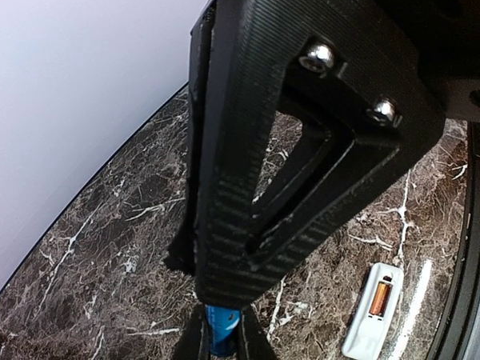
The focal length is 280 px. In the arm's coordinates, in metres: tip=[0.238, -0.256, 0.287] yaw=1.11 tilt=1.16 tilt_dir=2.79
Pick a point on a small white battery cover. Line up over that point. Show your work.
Small white battery cover: at (366, 334)
Going straight down, the gripper lands at: (223, 314)
Error right in the image ≈ 0.116 m
Error up in the image ≈ 0.001 m
Image right, in the arm's axes = (cos(yaw), sin(yaw)) = (cos(1.11), sin(1.11)) = (0.445, 0.896)
Image up, in the arm's axes = (-sin(yaw), cos(yaw)) = (-0.896, 0.445)
Move = error right · image right + error up · image up = 0.116 · (0.445, 0.896) + 0.001 · (-0.896, 0.445) = (0.051, 0.104) m
Target = tip + move = (0.238, -0.256) + (0.051, 0.104) = (0.289, -0.152) m
Length of the move = √(0.051² + 0.104²) = 0.116 m
Lined up to begin with (within 0.02 m)? 0.116 ≥ 0.02, so no
